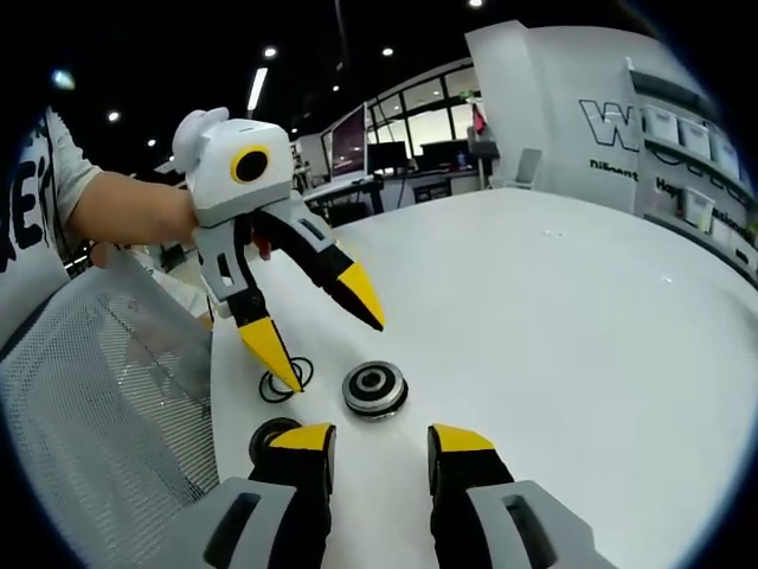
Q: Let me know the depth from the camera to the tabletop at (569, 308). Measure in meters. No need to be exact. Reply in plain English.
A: The camera is separated from the tabletop at (569, 308) by 0.21 m.
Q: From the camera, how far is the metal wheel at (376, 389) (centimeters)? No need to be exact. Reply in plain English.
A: The distance between the lens and the metal wheel at (376, 389) is 15 cm.
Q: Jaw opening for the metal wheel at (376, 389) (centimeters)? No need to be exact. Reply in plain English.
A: The breadth of the metal wheel at (376, 389) is about 4 cm.
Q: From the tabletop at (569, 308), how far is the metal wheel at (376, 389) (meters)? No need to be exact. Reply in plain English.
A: The segment joining the tabletop at (569, 308) and the metal wheel at (376, 389) has a length of 0.22 m.
